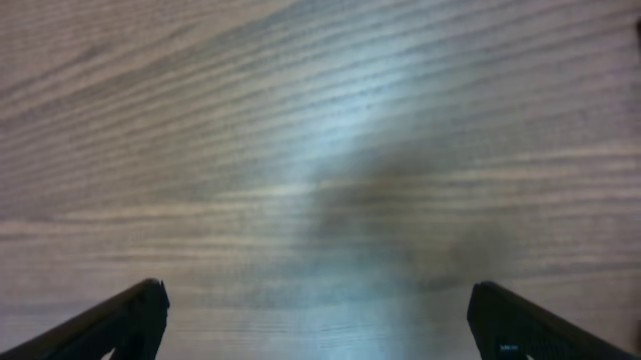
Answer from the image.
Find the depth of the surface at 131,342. It's about 8.1 centimeters away.
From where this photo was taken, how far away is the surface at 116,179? Approximately 24.5 centimeters.
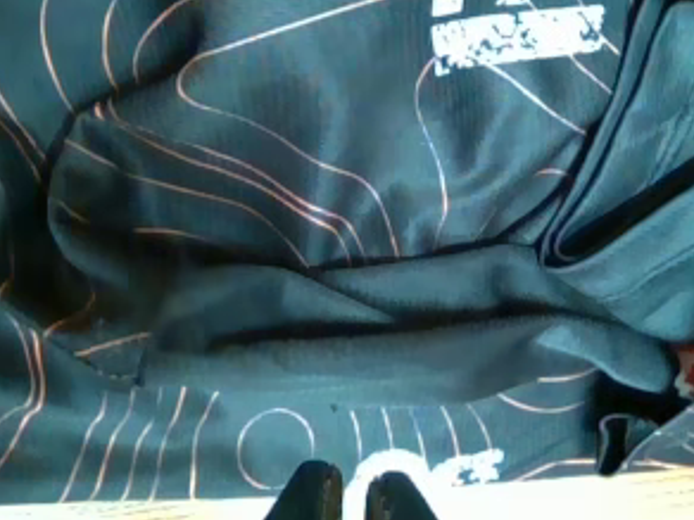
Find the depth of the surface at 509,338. It's about 21.2 centimeters away.
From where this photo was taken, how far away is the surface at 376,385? Approximately 20.5 centimeters.
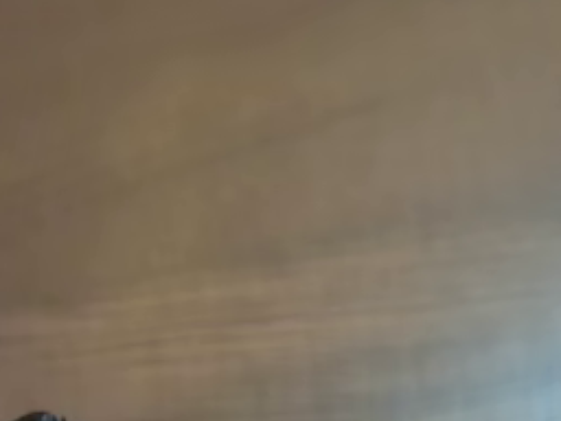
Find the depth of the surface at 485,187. It's about 36.6 centimeters away.
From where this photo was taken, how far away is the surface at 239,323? Approximately 39.2 centimeters.
